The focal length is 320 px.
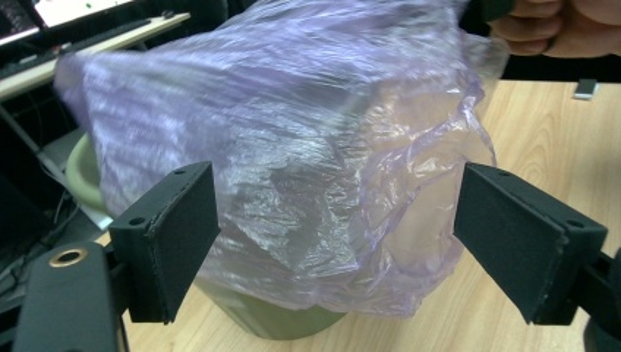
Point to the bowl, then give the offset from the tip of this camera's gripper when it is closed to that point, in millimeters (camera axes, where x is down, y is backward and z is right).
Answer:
[293, 326], offset (117, -149, -24)

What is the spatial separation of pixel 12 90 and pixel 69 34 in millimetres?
590

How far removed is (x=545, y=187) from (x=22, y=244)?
2.14 metres

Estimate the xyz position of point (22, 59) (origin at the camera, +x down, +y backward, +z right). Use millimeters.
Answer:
(-533, -1443, -1316)

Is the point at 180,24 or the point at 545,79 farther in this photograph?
the point at 180,24

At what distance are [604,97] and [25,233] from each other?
2013 millimetres

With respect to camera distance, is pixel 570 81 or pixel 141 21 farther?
pixel 141 21

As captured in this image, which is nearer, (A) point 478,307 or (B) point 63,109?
(A) point 478,307

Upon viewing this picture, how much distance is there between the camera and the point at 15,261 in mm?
1502

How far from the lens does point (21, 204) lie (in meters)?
1.35

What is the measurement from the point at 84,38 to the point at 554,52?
2.04 meters

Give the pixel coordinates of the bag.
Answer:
(293, 147)

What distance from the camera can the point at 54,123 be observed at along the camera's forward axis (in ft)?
5.51

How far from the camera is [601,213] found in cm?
30.9

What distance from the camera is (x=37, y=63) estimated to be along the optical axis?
1350 mm

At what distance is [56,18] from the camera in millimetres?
1530

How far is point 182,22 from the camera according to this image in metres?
1.62

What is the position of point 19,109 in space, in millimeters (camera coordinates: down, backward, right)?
(-326, -1537, -1417)

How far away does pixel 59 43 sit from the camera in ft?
5.12
